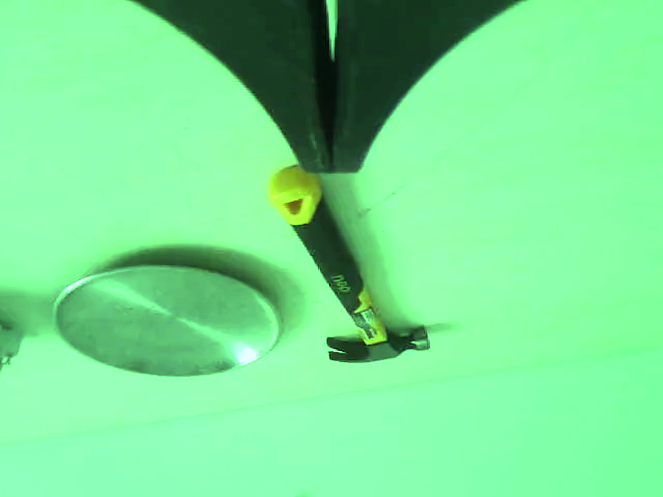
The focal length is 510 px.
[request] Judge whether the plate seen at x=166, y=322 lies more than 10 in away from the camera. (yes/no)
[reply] yes
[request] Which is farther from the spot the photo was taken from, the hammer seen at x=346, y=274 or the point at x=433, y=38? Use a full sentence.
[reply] In terms of distance to the camera, between the hammer seen at x=346, y=274 and the point at x=433, y=38 the larger belongs to the hammer seen at x=346, y=274.
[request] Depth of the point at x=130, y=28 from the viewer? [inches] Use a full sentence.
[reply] In camera coordinates, the point at x=130, y=28 has a depth of 10.3 in.
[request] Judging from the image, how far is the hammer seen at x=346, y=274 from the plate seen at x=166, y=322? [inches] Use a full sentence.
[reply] Taking depth into account, the hammer seen at x=346, y=274 and the plate seen at x=166, y=322 are 7.7 in apart.
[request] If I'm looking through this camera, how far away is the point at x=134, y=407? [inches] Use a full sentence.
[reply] In camera coordinates, the point at x=134, y=407 has a depth of 26.6 in.
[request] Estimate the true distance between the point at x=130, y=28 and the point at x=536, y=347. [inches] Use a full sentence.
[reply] Taking depth into account, the point at x=130, y=28 and the point at x=536, y=347 are 23.6 in apart.
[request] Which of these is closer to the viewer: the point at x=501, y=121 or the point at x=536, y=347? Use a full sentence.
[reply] From the camera's viewpoint, the closer of the point at x=501, y=121 and the point at x=536, y=347 is the point at x=501, y=121.
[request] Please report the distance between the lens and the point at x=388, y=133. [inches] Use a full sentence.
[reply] From the lens, the point at x=388, y=133 is about 13.3 in away.
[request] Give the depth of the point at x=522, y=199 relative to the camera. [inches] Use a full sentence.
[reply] In camera coordinates, the point at x=522, y=199 has a depth of 16.5 in.
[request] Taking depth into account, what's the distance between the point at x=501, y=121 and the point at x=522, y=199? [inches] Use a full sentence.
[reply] The point at x=501, y=121 and the point at x=522, y=199 are 3.6 in apart.
